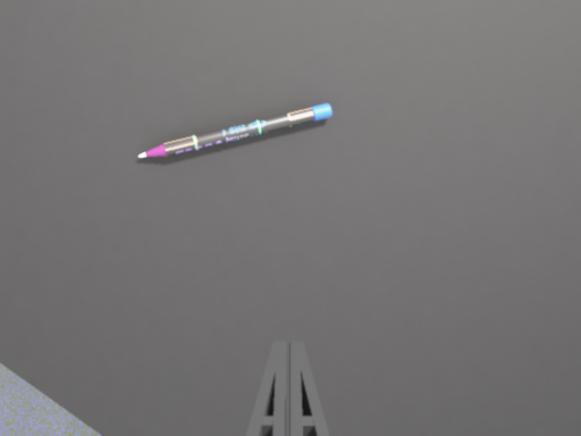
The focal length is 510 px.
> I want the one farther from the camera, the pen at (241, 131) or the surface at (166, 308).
the surface at (166, 308)
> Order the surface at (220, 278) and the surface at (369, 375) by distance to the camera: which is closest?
the surface at (220, 278)
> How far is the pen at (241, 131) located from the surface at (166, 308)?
6.0 in
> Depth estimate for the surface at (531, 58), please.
15.0 in
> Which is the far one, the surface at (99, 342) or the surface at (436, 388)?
the surface at (436, 388)
